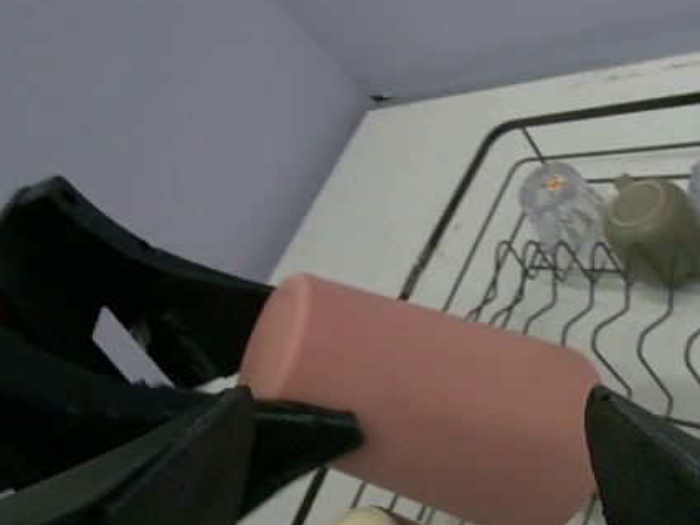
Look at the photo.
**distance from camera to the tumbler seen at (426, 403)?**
about 8.7 inches

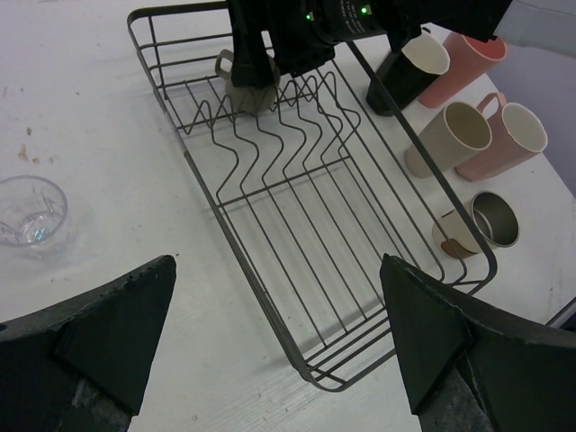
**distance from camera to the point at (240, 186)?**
about 17.0 inches

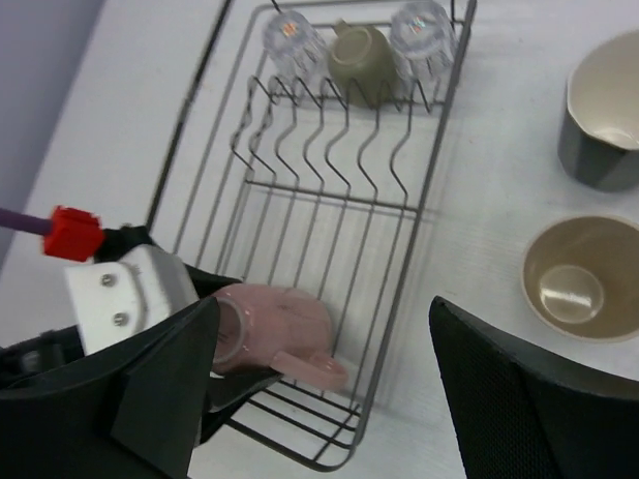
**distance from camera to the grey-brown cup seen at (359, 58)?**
about 14.7 inches

